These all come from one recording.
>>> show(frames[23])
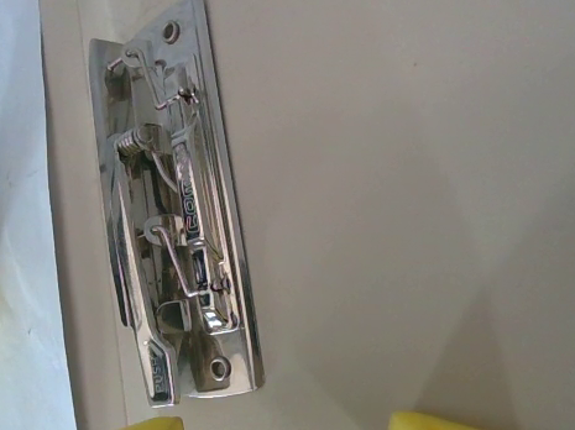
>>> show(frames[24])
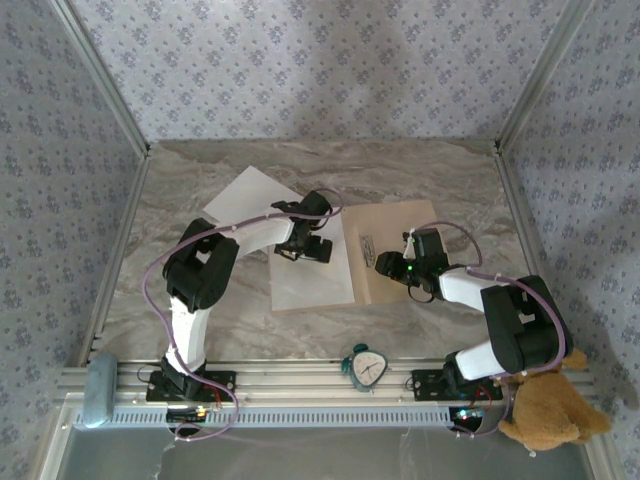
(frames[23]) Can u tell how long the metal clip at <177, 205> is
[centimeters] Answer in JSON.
{"estimate_cm": 10.1}
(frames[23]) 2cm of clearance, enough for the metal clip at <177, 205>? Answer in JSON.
{"estimate": false}
